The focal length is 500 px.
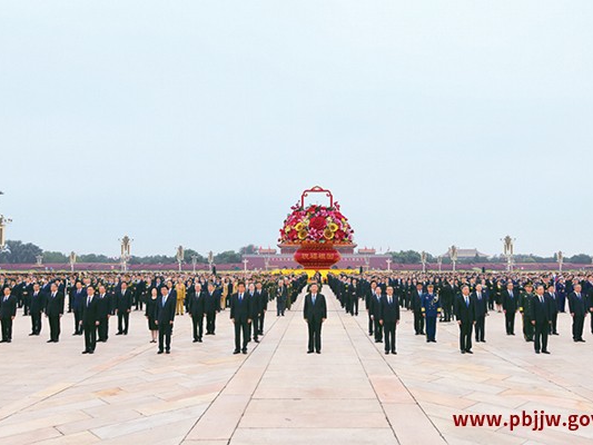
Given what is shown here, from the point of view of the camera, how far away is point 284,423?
695 centimetres

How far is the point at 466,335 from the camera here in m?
13.3

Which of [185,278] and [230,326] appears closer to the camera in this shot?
[230,326]

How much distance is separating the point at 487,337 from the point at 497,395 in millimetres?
8240

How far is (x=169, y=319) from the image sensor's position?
1355 cm

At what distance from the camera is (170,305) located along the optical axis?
13.6 m

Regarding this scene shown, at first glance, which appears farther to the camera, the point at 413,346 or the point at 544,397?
the point at 413,346

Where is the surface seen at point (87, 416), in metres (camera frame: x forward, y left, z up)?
(7.51, 3.11, -2.90)

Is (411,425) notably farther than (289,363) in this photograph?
No

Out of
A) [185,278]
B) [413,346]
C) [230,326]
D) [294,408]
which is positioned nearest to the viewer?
[294,408]

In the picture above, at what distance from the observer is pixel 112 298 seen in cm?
1750

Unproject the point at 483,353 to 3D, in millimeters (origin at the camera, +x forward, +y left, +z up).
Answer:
(13137, -4983, -3489)

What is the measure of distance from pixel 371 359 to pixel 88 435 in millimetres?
7030

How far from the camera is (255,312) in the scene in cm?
1469

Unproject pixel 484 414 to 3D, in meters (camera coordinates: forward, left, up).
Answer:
(7.48, -2.86, -2.92)

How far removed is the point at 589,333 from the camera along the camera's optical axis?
56.5 ft

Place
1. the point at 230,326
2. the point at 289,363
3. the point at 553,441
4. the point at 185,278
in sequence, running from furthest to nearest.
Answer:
the point at 185,278 → the point at 230,326 → the point at 289,363 → the point at 553,441

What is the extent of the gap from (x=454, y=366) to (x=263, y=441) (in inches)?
251

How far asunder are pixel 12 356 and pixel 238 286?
6067 millimetres

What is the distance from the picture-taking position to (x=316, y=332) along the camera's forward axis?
42.8ft

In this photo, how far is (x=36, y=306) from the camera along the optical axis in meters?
16.7

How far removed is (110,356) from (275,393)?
20.7 ft

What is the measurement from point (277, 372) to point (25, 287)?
19.9 m
